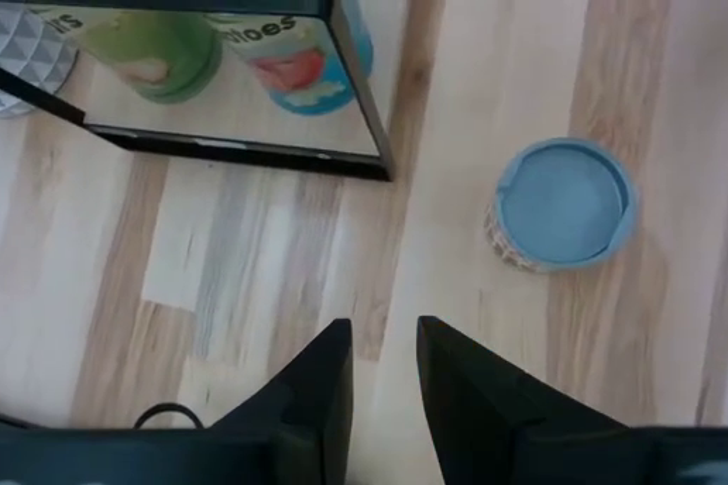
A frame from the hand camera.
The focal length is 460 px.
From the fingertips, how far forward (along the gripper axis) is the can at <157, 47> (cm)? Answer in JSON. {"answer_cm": 15.8}
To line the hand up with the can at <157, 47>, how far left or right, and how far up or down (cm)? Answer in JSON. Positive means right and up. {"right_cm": -10.5, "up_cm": 7.8}
